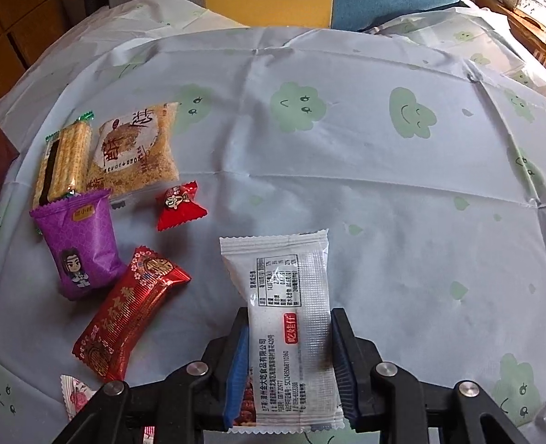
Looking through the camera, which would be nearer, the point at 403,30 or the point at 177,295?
the point at 177,295

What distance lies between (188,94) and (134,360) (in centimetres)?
21.7

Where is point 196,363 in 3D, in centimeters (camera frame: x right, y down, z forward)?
(-2.5, 4.4, 7.8)

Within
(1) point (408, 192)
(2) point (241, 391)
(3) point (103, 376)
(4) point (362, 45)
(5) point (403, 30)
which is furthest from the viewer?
(5) point (403, 30)

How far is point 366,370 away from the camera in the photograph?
0.243ft

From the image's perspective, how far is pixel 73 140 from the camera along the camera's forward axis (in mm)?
191

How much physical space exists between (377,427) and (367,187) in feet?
0.47

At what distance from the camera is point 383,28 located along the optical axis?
60.6 centimetres

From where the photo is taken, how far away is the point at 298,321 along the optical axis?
10.7cm

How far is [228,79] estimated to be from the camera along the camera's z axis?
0.24 meters

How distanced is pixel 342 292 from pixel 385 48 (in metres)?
0.28

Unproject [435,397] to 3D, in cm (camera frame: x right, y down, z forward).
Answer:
(4.7, 5.1, 6.0)

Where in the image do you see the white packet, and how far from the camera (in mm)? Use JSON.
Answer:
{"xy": [286, 324], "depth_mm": 107}

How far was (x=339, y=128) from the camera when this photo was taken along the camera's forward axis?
200 mm

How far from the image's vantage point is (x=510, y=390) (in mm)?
100

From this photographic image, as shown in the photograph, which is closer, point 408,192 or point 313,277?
point 313,277

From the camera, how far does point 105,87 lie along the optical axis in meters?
0.25

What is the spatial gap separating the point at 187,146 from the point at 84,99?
0.615 feet
